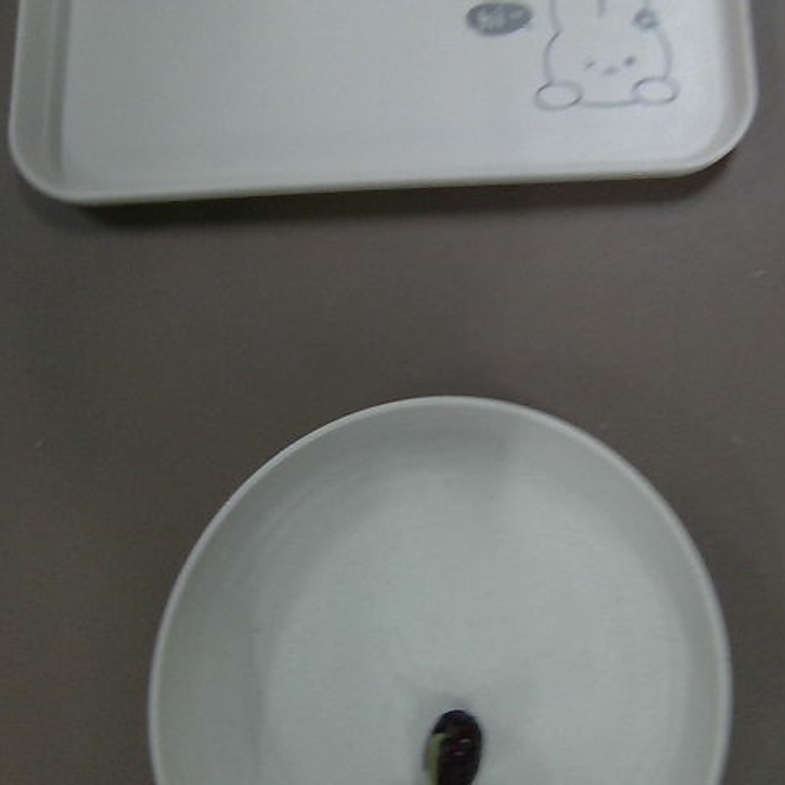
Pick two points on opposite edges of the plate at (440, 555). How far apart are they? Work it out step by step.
Physical size ≈ 18.6 cm
Edge pixels: (174, 591), (712, 591)
Size in the image = 712 - 174 = 538 px
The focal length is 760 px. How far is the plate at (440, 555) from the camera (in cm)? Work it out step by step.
Distance = focal length × physical size / size in the image = 760 × 18.6 / 538 = 26.3 cm
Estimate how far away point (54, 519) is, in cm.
29.4
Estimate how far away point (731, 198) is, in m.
0.31
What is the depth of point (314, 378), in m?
0.30
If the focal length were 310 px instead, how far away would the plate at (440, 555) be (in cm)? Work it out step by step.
Distance = focal length × physical size / size in the image = 310 × 18.6 / 538 = 10.7 cm
